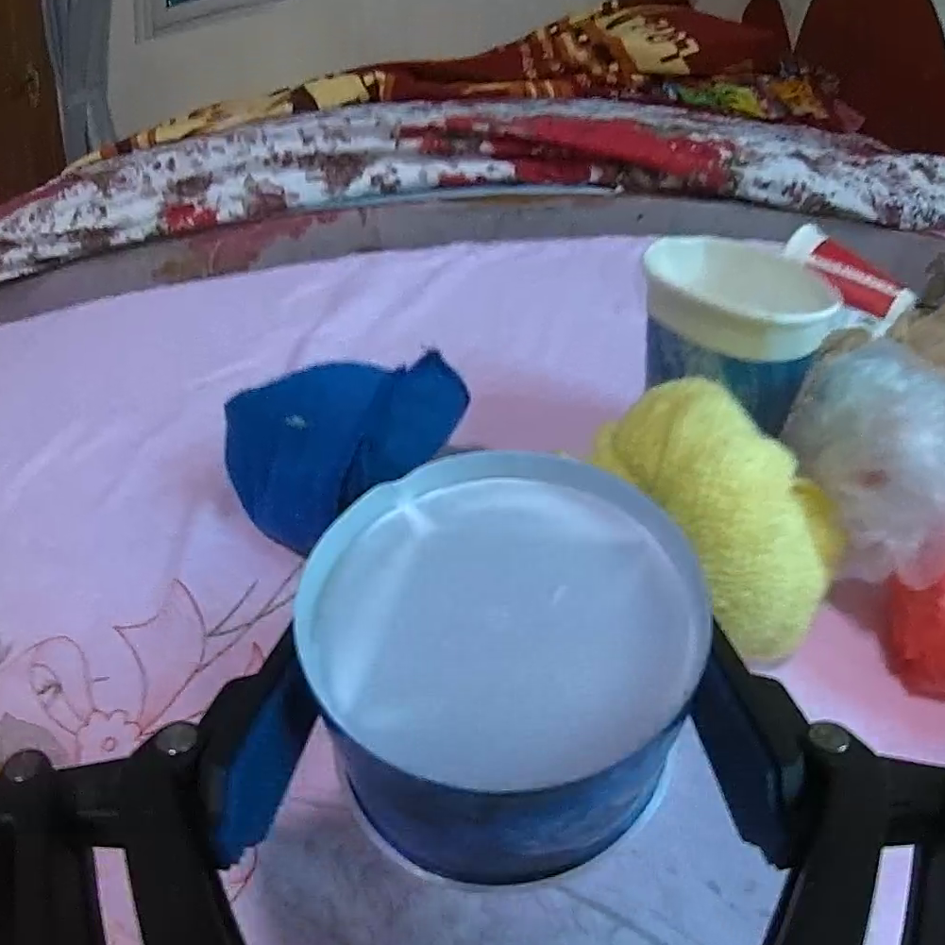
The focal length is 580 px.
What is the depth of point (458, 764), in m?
0.071
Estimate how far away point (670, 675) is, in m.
0.080
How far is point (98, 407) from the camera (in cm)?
27.3
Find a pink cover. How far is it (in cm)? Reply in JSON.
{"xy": [10, 547], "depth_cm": 19.0}
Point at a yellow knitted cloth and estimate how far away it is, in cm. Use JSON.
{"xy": [766, 534], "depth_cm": 12.6}
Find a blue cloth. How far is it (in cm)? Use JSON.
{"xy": [310, 440], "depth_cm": 17.4}
